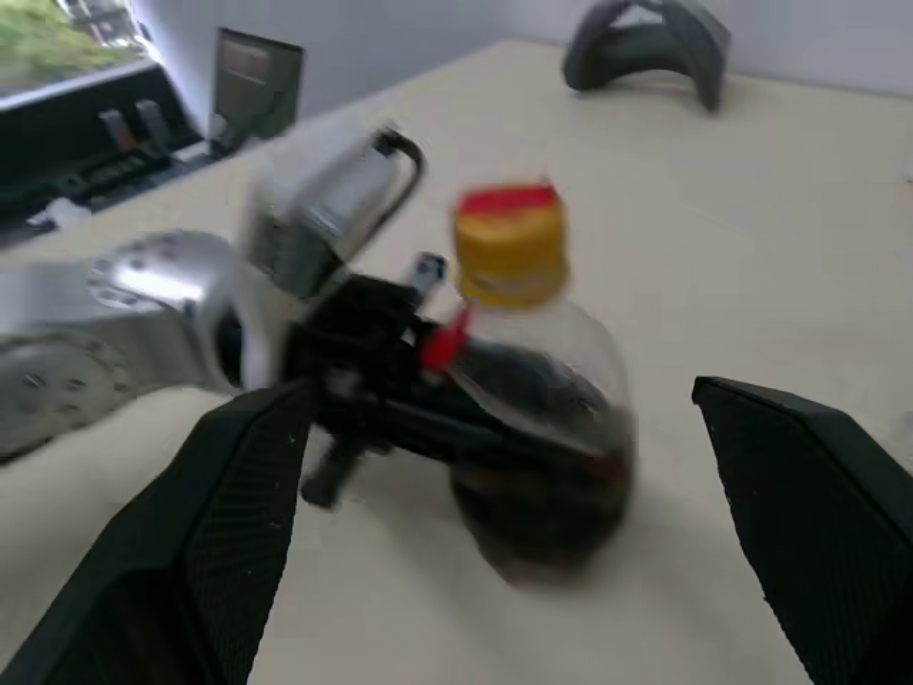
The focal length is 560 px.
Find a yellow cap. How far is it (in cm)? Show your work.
Position in the image: (508, 227)
Opposite edges: (506, 184), (514, 305)
Apparent size = √((514 - 506)² + (305 - 184)²) = 121 px
True size ≈ 3.4 cm
Distance from the camera = focal length × true size / apparent size = 560 × 3.4 / 121 = 15.7 cm
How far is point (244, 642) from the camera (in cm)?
6.9
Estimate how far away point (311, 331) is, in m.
0.208
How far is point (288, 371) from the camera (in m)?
0.215
